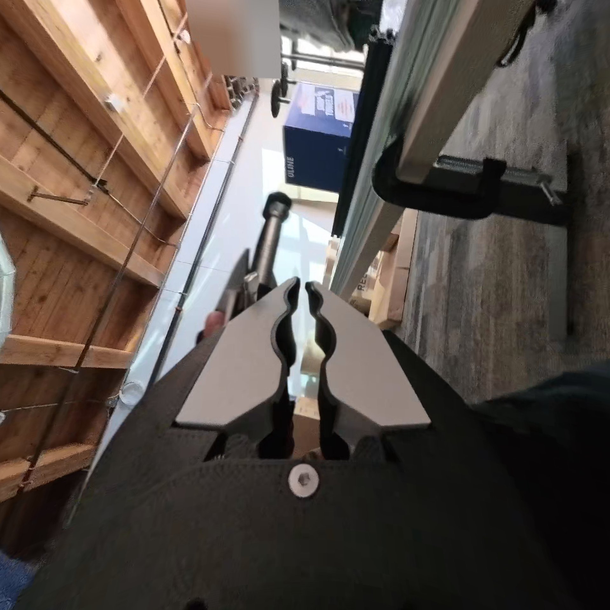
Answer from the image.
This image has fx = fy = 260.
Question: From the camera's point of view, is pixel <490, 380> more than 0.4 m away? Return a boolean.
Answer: true

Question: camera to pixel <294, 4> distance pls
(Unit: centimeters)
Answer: Depth: 38.3 cm.

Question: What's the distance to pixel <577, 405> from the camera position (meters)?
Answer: It's roughly 0.336 m from the lens.

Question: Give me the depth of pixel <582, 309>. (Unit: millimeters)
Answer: 754 mm.

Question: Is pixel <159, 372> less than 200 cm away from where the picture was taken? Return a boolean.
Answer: false

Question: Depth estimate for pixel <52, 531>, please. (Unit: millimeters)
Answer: Roughly 3046 mm.

